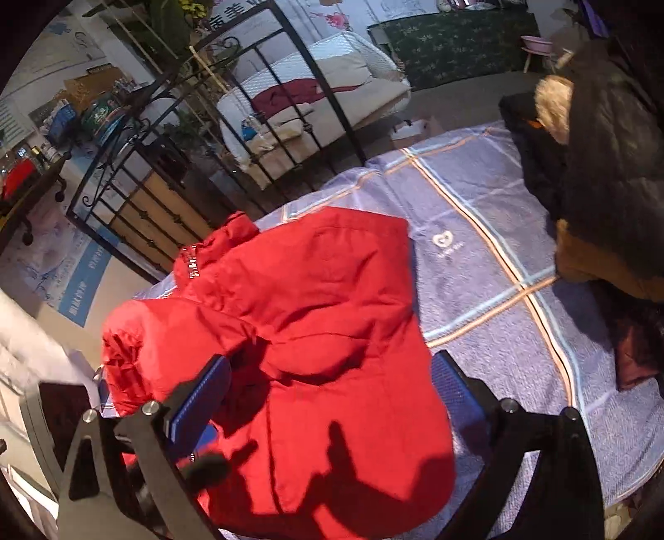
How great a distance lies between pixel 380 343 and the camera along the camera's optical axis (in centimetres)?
22.9

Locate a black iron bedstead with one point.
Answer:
(326, 93)

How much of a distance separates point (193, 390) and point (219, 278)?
8.72 inches

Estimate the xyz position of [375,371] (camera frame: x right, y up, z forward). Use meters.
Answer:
(0.042, -0.089, 0.217)

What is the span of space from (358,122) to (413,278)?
3.887 feet

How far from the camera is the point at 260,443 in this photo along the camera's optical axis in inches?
8.35

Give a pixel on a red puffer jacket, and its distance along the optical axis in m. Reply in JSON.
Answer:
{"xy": [316, 332], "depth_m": 0.236}

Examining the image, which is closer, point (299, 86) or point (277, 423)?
point (277, 423)

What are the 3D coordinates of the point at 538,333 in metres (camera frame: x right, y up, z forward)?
(0.216, -0.062, 0.195)

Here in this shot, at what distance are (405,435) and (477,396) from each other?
13.6cm

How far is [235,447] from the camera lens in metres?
0.221

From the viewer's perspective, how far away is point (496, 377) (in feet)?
0.666

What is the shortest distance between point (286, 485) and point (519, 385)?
0.246 m

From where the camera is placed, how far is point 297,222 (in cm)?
28.0

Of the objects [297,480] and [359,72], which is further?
[359,72]

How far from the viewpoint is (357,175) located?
1.502 ft

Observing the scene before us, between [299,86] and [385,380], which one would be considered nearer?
[385,380]

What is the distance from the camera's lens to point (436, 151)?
0.406 m

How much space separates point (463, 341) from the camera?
0.245 m
